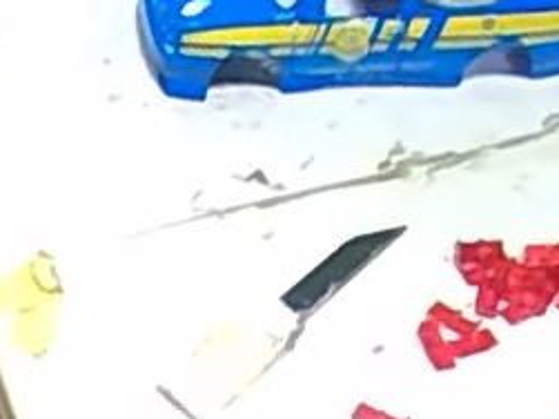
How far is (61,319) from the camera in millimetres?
317

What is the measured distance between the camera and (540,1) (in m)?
0.377

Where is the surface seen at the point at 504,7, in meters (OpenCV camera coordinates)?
(0.063, -0.056, 0.379)

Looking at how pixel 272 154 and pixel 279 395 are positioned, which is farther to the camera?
pixel 272 154

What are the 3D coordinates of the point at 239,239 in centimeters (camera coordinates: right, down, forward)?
(-1.0, 0.7, 33.8)

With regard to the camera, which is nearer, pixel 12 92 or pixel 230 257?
pixel 230 257

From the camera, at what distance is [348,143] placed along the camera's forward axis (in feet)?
1.212

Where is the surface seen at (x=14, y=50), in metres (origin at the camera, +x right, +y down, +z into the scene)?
(-0.075, -0.045, 0.385)

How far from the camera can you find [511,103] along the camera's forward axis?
1.271 feet

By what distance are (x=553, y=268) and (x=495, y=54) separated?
0.253ft

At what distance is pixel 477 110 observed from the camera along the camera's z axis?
384 mm

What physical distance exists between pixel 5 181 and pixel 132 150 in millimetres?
35

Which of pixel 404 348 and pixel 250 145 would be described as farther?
pixel 250 145

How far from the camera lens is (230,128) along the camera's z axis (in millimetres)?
370

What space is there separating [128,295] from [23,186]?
46 millimetres

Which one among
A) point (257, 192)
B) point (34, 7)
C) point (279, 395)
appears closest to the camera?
point (279, 395)

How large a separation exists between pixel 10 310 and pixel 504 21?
6.23 inches

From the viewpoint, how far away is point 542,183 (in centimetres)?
36.2

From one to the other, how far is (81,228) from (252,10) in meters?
0.086

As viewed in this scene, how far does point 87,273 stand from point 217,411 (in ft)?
0.167

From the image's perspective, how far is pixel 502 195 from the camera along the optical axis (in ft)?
1.177

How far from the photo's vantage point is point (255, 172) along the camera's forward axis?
35.5 cm

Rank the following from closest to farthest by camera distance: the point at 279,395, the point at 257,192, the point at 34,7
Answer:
the point at 279,395 → the point at 257,192 → the point at 34,7
